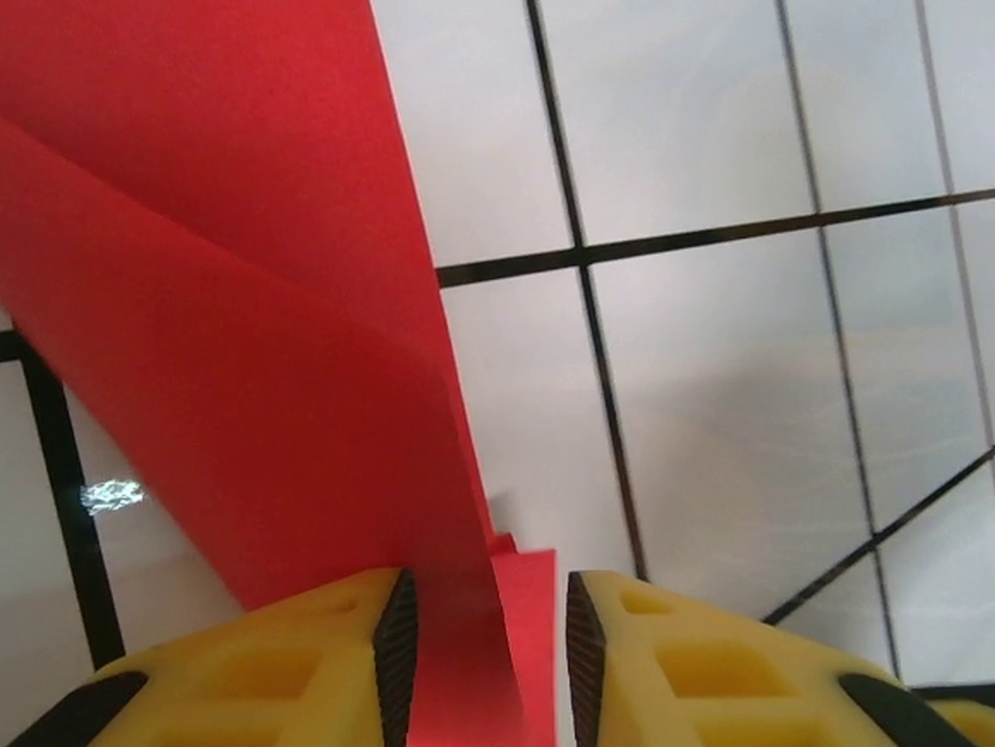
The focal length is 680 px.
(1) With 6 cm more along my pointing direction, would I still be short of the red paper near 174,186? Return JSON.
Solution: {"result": false}
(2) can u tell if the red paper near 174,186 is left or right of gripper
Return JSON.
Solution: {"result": "left"}
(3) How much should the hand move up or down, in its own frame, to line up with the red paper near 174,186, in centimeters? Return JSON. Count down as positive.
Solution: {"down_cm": -5.1}
